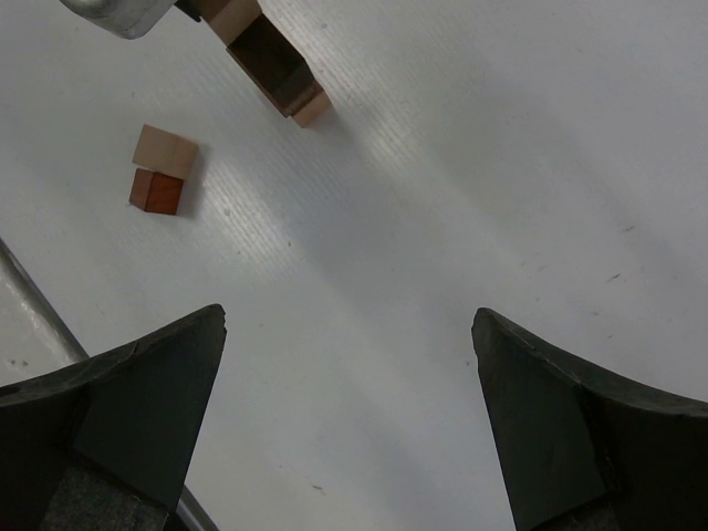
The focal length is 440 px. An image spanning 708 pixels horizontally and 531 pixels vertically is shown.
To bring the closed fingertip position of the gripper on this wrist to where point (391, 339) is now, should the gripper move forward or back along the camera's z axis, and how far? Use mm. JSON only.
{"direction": "forward", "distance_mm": 183}

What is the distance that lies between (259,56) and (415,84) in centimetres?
12.0

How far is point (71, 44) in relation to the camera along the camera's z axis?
1.148 feet

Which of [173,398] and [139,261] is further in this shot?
[139,261]

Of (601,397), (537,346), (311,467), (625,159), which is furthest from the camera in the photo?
(311,467)

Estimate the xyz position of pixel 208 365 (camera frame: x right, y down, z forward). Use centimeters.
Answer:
(-4.9, 3.2, 13.6)

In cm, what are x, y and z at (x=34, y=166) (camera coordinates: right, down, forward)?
(-27.4, -8.1, 35.8)

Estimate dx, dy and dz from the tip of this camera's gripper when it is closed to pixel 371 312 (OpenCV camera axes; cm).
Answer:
(1.1, 1.9, 18.4)

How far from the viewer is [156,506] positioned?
4.06 inches

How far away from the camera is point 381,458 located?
337mm

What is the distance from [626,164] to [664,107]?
0.152 feet

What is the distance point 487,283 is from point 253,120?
8.60 inches

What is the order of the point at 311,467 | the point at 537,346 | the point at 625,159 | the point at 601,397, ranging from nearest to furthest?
1. the point at 601,397
2. the point at 537,346
3. the point at 625,159
4. the point at 311,467

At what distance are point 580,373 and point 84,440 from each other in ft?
0.313

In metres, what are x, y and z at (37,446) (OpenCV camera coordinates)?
(-0.050, 0.028, 0.066)

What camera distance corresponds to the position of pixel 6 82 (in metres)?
0.357

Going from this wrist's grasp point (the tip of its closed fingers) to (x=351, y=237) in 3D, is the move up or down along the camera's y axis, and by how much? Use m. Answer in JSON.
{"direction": "up", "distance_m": 0.038}

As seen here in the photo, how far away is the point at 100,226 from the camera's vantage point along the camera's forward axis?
354 millimetres

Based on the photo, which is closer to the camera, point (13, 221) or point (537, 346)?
point (537, 346)

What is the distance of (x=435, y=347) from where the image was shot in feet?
1.079

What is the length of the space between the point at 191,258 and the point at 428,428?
22.9cm

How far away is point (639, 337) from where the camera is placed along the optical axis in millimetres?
313

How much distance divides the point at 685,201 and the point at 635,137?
0.058m

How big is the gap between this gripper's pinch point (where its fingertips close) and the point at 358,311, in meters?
0.186

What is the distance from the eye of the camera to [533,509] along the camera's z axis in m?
0.096

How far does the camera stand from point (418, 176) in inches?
12.79

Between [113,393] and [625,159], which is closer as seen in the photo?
[113,393]
